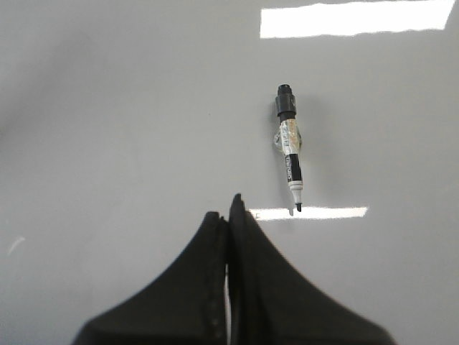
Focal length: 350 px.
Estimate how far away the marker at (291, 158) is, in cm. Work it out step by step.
Actual size ≈ 13.2 cm
Opposite edges: (282, 85), (299, 210)
Apparent size = √((299 − 282)² + (210 − 85)²) = 126 px
Depth = focal length × actual size ÷ apparent size = 350 × 13.2 ÷ 126 = 36.7 cm
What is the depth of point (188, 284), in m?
0.074
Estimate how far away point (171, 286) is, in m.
0.073
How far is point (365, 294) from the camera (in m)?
0.348
